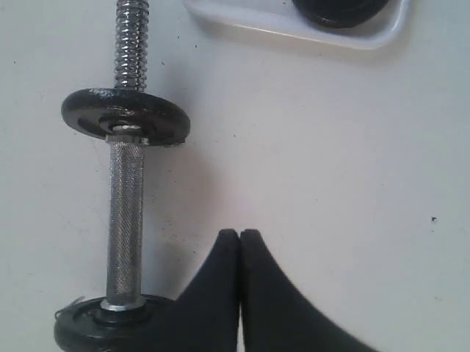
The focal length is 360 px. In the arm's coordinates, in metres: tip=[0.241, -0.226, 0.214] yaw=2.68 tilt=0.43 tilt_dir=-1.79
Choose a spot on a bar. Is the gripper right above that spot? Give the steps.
Bar: at (125, 212)
Where the gripper would land: (260, 208)
Error right in the image: about -0.095 m
Error up in the image: about 0.002 m
Image right, in the arm's axes = (cos(yaw), sin(yaw)) = (cos(2.68), sin(2.68)) = (-0.895, 0.445)
Image up, in the arm's axes = (-sin(yaw), cos(yaw)) = (-0.445, -0.895)
Move = error right * image right + error up * image up = -0.095 * (-0.895, 0.445) + 0.002 * (-0.445, -0.895) = (0.084, -0.044) m
New position = tip + move = (0.241, -0.226) + (0.084, -0.044) = (0.325, -0.270) m
Distance to move = sqrt(0.084^2 + (-0.044)^2) = 0.095 m
Lined up (within 0.02 m)? 0.095 >= 0.02, so no
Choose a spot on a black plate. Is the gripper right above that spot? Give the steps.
Black plate: at (338, 11)
Where the gripper would land: (260, 208)
Error right in the image: about 0.065 m
Error up in the image: about 0.164 m
Image right, in the arm's axes = (cos(yaw), sin(yaw)) = (cos(2.68), sin(2.68)) = (-0.895, 0.445)
Image up, in the arm's axes = (-sin(yaw), cos(yaw)) = (-0.445, -0.895)
Move = error right * image right + error up * image up = 0.065 * (-0.895, 0.445) + 0.164 * (-0.445, -0.895) = (-0.131, -0.118) m
New position = tip + move = (0.241, -0.226) + (-0.131, -0.118) = (0.110, -0.344) m
Distance to move = sqrt((-0.131)^2 + (-0.118)^2) = 0.176 m
Lined up (within 0.02 m)? 0.176 >= 0.02, so no
